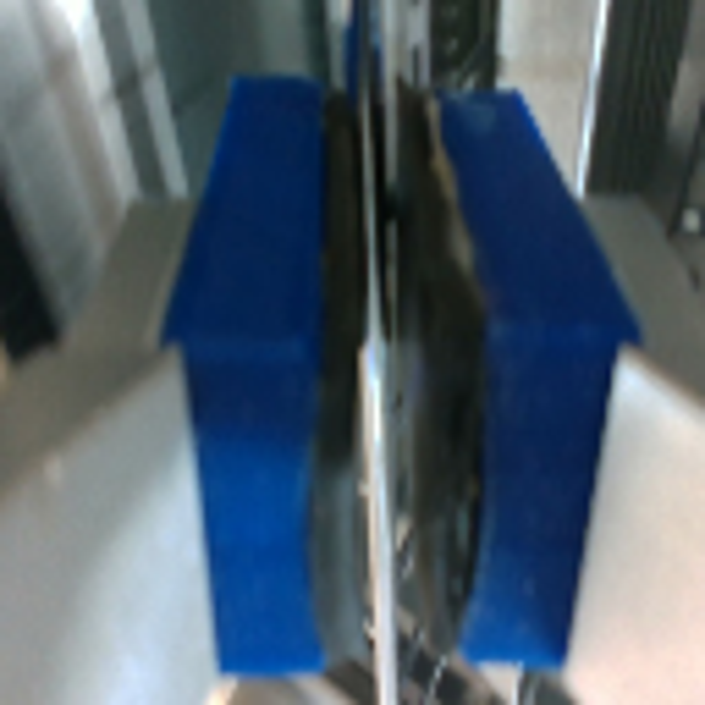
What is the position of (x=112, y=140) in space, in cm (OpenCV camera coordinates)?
(-4.8, -3.1, 13.7)

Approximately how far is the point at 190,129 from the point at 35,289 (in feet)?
0.140

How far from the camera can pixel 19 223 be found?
0.126 metres

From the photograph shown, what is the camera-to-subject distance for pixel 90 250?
0.451 feet

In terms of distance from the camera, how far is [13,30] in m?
0.117

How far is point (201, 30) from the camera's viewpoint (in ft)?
0.499

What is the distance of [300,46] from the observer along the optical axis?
0.611 ft

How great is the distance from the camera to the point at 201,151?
15.6 centimetres

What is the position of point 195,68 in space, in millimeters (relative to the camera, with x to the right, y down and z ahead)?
(-35, -47, 152)

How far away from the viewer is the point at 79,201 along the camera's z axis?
0.134 m

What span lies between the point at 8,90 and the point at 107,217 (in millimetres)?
26

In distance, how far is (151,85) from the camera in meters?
0.141

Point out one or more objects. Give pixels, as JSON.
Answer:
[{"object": "oven tray handle", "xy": [377, 465]}]

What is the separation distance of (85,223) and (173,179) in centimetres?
2.2
